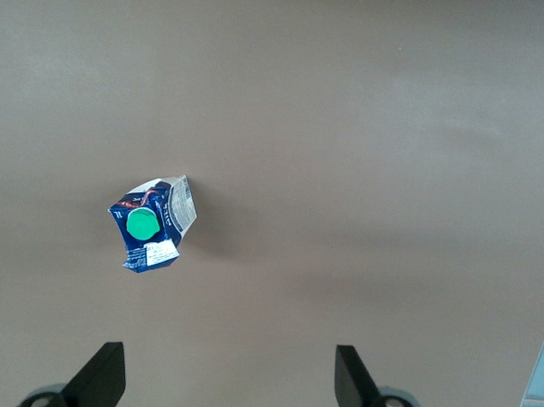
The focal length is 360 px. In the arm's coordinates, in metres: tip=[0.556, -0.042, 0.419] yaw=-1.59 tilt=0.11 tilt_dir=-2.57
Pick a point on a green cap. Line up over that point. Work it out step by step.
Green cap: pixel (142, 224)
Where the gripper would land: (231, 207)
Error right in the image ≈ -0.093 m
Error up in the image ≈ 0.016 m, after correcting for the viewing angle (in raw pixels, the point is below the landing spot)
Image right, in the arm's axes = (cos(yaw), sin(yaw)) = (cos(-1.59), sin(-1.59)) = (-0.019, -1.000)
Image up, in the arm's axes = (-sin(yaw), cos(yaw)) = (1.000, -0.019)
Move = error right × image right + error up × image up = -0.093 × (-0.019, -1.000) + 0.016 × (1.000, -0.019) = (0.018, 0.093) m
Goal = tip + move = (0.556, -0.042) + (0.018, 0.093) = (0.574, 0.051) m
Distance to move = √(0.018² + 0.093²) = 0.095 m
Lined up before the move (within 0.02 m)? 0.095 ≥ 0.02, so no
